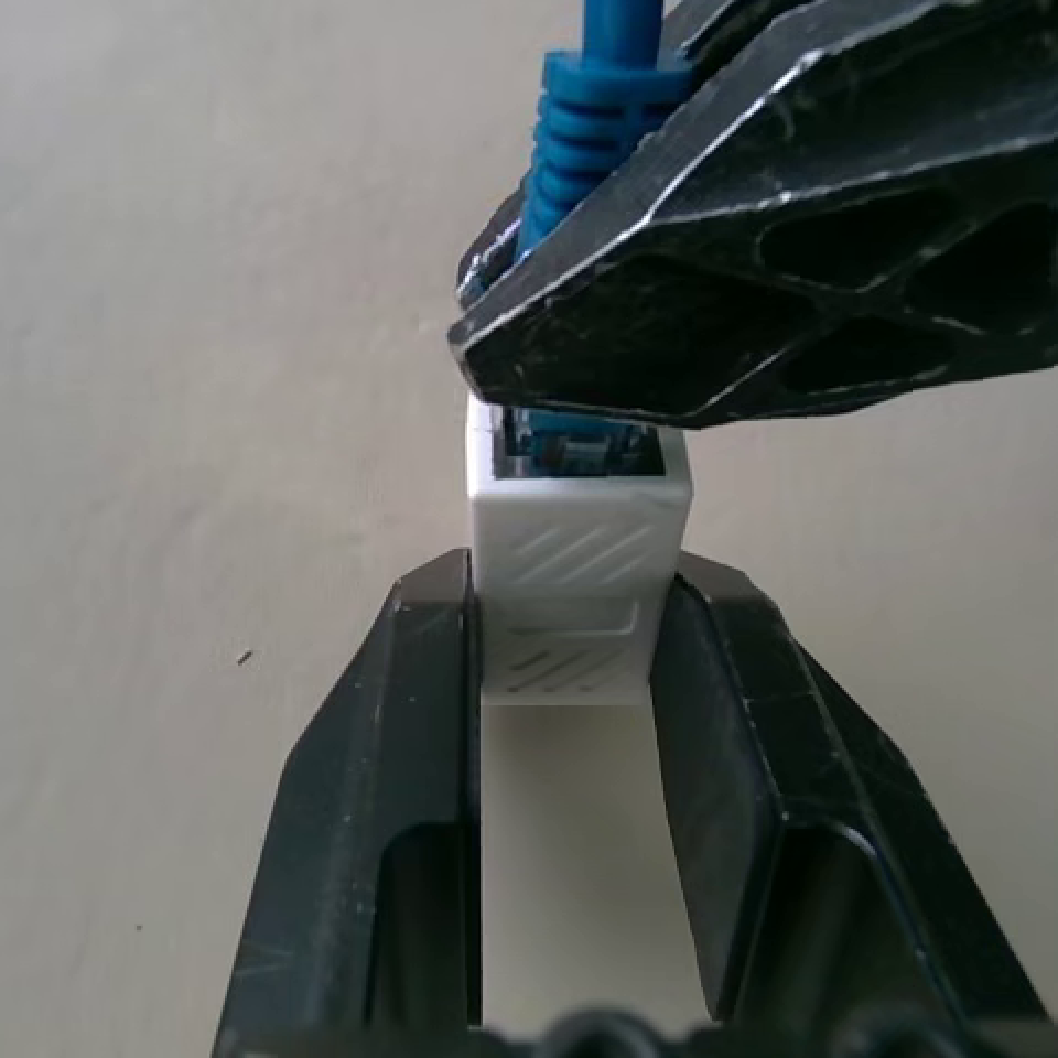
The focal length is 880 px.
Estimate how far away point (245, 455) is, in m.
0.113
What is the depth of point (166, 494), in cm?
11.0
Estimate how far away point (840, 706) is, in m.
0.067
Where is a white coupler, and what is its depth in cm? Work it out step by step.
Location: (576, 576)
Edge pixels: (472, 551), (677, 551)
Size in pixels = 677 − 472 = 205 px
Physical size ≈ 1.9 cm
Distance from the camera = focal length × physical size ÷ size in pixels = 880 × 1.9 ÷ 205 = 8.2 cm
